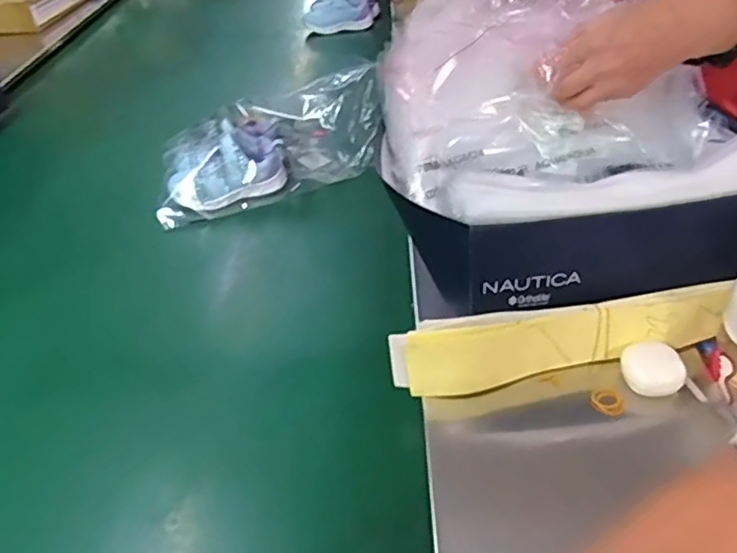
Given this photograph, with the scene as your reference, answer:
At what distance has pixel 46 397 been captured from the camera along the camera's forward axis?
0.66 m

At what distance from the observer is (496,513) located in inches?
29.91

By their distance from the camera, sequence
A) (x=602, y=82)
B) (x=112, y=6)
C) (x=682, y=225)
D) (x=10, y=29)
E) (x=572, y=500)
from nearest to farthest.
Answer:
(x=682, y=225)
(x=602, y=82)
(x=572, y=500)
(x=10, y=29)
(x=112, y=6)

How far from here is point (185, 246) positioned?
0.78 meters

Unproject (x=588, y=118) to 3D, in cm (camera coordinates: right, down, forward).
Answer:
(22.9, -16.5, 62.8)

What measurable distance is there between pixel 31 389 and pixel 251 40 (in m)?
1.06

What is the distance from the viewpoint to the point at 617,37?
0.54m

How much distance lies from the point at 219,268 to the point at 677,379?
1.703 feet

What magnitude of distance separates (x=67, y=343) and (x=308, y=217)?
1.068 ft

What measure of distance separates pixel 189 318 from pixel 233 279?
0.07 meters

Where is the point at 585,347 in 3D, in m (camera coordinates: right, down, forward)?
(0.185, 0.061, 0.514)

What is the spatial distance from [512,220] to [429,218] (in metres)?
0.07

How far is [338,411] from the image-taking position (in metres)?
0.57

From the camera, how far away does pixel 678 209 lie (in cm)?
48.7

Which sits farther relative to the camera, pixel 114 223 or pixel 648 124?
pixel 114 223

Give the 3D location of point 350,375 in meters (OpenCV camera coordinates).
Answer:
(-0.018, 0.097, 0.589)

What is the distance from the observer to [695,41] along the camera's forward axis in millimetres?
550

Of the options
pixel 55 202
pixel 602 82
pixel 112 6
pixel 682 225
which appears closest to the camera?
pixel 682 225

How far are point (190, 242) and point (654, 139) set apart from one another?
0.56 meters

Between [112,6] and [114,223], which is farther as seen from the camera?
[112,6]

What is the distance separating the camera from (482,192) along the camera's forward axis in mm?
469

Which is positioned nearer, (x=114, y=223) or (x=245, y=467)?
(x=245, y=467)

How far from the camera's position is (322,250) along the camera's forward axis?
74.0 cm
